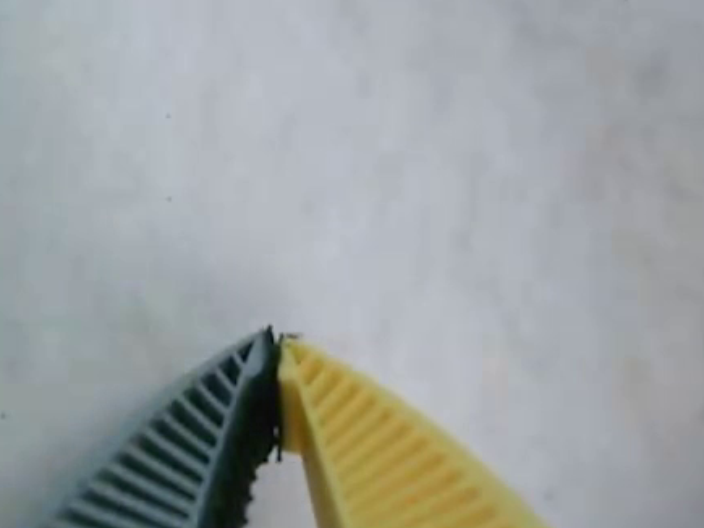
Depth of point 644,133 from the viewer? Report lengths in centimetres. About 15.4 centimetres
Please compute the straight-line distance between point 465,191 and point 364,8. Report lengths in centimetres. About 4.6 centimetres
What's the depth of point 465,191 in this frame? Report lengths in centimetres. About 15.2 centimetres
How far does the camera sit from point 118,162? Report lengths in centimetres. About 15.2 centimetres
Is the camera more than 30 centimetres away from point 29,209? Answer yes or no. No
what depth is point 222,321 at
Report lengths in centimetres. About 14.7 centimetres
